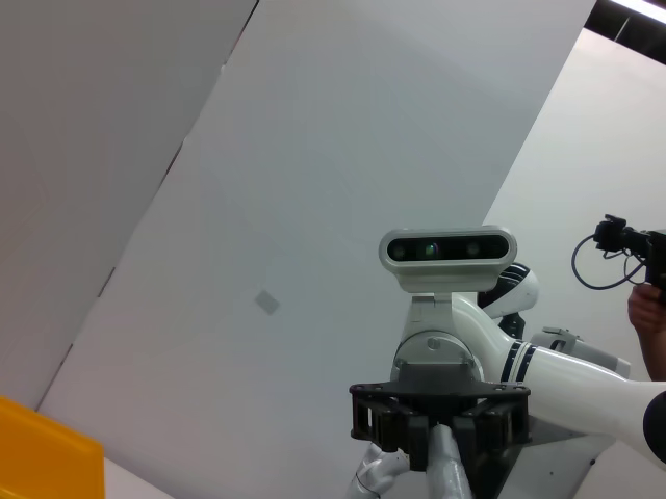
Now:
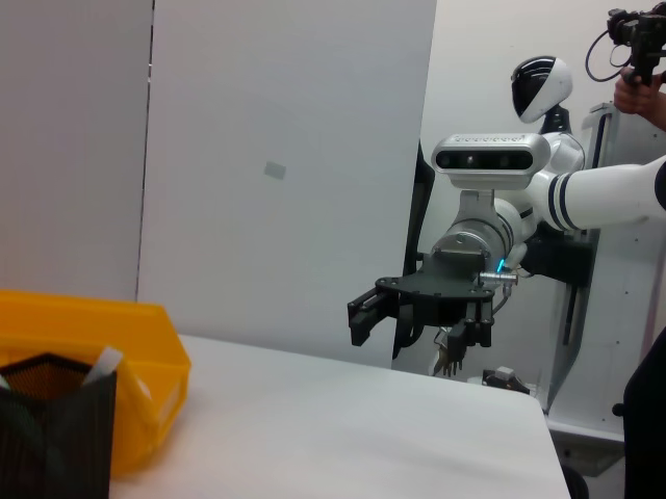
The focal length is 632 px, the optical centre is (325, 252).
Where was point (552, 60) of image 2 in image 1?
[525, 270]
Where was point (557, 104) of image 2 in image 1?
[517, 312]
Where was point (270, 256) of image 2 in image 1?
[223, 391]
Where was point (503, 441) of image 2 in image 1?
out of view
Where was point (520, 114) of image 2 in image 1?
[481, 308]
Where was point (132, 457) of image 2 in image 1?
out of view
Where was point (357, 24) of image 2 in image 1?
[407, 194]
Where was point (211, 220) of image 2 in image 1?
[175, 329]
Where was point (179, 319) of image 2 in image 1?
[89, 425]
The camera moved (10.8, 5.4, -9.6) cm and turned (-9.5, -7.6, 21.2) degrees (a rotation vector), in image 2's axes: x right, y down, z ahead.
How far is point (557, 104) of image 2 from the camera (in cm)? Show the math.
In image 1: (517, 312)
Lens distortion: small
Without the rotation = (517, 312) rotated by (9.5, 7.6, -21.2) degrees = (603, 116)
Parallax in x = 603 - 557 = 46 px
Pixels from centre = 603 - 325 = 278 px
Depth = (focal length · move right - pixels from centre · move ahead) / parallax = (632 · 10.8 - 278 · (-9.6)) / 46 = (6825.6 - (-2668.8)) / 46 = 9494.4 / 46 = 206.4 cm
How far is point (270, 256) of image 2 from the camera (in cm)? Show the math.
In image 1: (223, 391)
Lens distortion: small
Without the rotation = (223, 391) rotated by (9.5, 7.6, -21.2) degrees = (344, 297)
Parallax in x = 344 - 270 = 74 px
Pixels from centre = 344 - 325 = 19 px
Depth = (focal length · move right - pixels from centre · move ahead) / parallax = (632 · 10.8 - 19 · (-9.6)) / 74 = (6825.6 - (-182.4)) / 74 = 7008 / 74 = 94.7 cm
